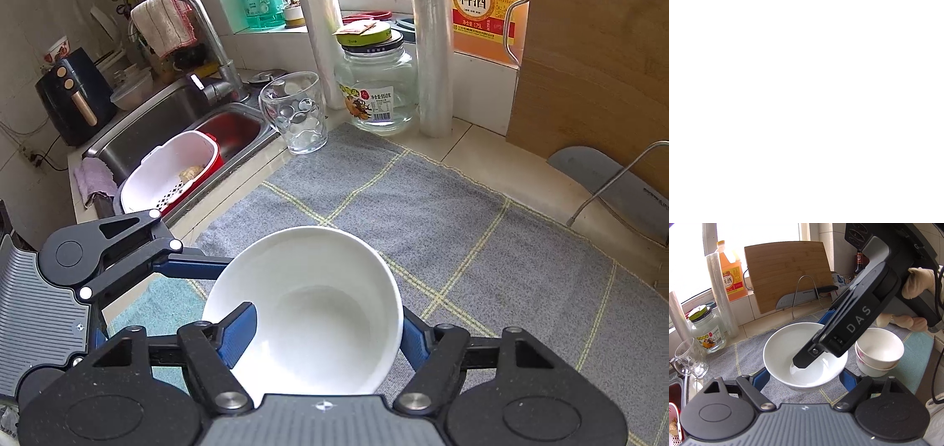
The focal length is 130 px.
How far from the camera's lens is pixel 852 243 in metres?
0.123

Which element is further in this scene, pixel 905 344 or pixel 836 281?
pixel 836 281

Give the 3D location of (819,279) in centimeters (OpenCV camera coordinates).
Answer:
(6.0, -24.7, 50.2)

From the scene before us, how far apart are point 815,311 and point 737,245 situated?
19.13 inches

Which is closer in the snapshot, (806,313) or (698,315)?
(698,315)

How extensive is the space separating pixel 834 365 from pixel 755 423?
12.6 cm

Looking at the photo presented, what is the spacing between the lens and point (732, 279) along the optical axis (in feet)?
1.213

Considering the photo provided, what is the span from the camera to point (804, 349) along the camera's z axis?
0.373 feet

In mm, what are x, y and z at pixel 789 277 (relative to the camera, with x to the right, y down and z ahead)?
(-57, -221, 430)

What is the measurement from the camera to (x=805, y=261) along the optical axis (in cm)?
44.9

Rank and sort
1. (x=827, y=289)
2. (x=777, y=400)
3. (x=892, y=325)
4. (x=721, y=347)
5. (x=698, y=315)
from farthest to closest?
(x=827, y=289) > (x=892, y=325) > (x=721, y=347) > (x=698, y=315) > (x=777, y=400)

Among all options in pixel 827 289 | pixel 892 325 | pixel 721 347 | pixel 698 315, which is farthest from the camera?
pixel 827 289

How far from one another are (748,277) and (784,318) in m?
0.229

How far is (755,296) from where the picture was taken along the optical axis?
38.3 cm

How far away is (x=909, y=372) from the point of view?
243 millimetres

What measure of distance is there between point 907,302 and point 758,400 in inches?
5.84

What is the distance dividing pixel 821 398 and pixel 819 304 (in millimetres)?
438

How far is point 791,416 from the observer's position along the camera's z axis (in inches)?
1.98

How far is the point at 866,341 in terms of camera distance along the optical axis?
28.1 cm

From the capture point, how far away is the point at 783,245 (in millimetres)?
384

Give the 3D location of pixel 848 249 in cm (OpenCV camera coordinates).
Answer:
(23.9, -48.7, 55.4)

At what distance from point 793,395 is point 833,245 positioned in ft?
2.147

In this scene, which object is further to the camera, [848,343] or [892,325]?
[892,325]
